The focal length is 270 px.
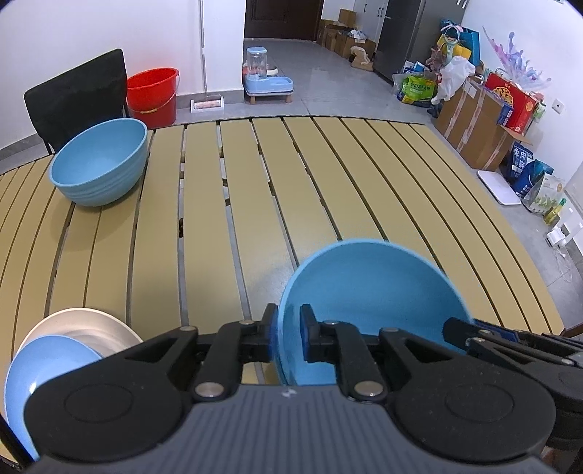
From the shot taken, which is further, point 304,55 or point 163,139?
point 304,55

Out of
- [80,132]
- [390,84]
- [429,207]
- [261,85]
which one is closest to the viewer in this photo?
[429,207]

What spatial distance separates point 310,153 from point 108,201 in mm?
301

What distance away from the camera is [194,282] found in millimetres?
259

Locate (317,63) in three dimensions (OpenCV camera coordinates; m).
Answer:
(0.261, -1.798, 2.278)

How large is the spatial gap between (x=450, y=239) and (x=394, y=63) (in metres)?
2.487

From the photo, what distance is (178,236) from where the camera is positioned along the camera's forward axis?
0.294m

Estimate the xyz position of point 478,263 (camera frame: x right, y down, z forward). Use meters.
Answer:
(0.261, 0.026, 0.316)

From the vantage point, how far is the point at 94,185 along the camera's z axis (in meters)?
0.240

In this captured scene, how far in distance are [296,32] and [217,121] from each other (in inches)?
141.99

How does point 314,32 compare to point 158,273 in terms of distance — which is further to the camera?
point 314,32

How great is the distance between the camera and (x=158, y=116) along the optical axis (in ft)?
3.914

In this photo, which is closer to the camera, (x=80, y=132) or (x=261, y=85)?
(x=80, y=132)

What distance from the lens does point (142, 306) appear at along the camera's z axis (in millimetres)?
235

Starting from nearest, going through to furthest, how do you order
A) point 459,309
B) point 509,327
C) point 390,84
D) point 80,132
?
1. point 459,309
2. point 509,327
3. point 80,132
4. point 390,84

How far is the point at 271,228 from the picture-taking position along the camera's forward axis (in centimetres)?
31.0

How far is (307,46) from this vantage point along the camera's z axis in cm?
277.0

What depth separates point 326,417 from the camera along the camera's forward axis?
5.0cm

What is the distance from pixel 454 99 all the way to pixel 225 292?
194.5 centimetres

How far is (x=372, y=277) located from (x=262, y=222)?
15.6 cm

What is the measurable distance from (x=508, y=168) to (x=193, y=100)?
214.7 cm

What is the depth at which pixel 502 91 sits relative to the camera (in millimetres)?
1147

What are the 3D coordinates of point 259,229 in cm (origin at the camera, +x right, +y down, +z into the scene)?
(-3.7, -1.6, 30.7)
